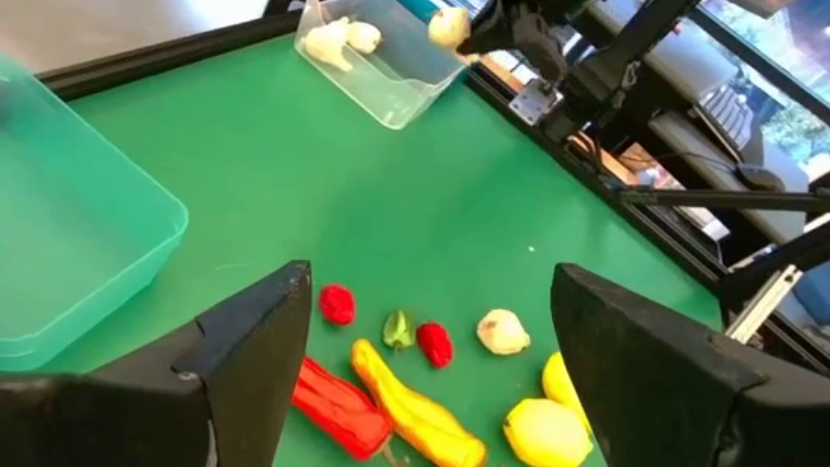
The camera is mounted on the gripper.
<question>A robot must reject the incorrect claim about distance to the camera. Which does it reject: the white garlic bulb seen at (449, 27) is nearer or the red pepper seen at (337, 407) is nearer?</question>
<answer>the white garlic bulb is nearer</answer>
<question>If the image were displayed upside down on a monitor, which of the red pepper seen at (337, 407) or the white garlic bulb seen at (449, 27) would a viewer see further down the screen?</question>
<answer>the white garlic bulb</answer>
